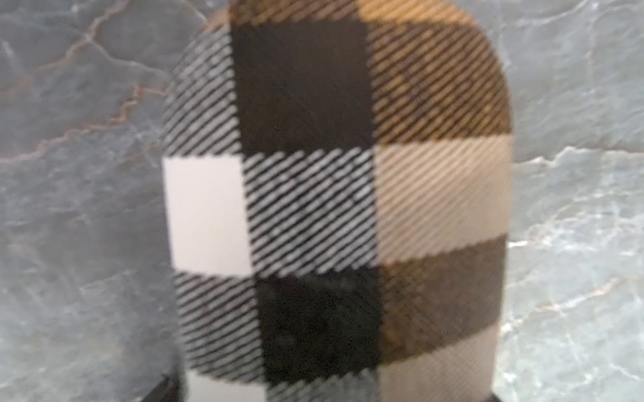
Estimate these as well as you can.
The camera is separated from the point at 96,85 by 2.9 in.
Measured point to point, the point at 598,58 and the point at 8,304 are 6.2 in apart.
The point at 8,304 lies at roughly 3.3 in from the camera.
The camera is separated from the point at 141,40 by 2.9 in.
In camera coordinates, the point at 598,58 has a depth of 3.4 in.
Relative to the camera, the point at 583,152 sits at a depth of 3.7 in.
